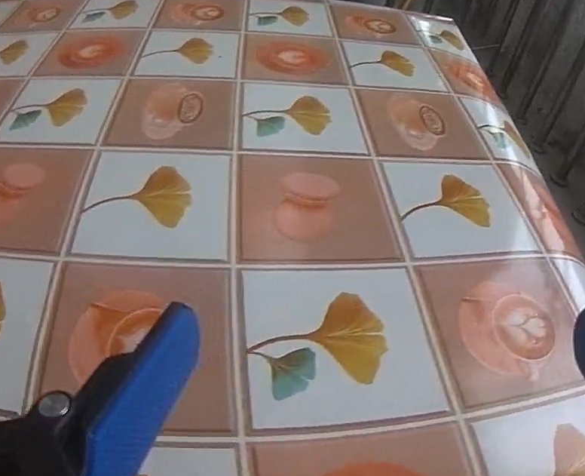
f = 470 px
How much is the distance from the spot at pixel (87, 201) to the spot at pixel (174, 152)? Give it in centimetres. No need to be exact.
Approx. 8 centimetres.
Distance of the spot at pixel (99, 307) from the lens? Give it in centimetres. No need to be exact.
Approx. 23 centimetres.
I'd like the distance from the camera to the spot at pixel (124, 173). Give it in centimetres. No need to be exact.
Approx. 30 centimetres.
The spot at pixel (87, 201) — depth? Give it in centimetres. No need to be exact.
Approx. 28 centimetres.
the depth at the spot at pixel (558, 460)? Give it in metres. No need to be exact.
Approx. 0.19 metres.
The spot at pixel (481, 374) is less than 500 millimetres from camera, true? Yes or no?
Yes.
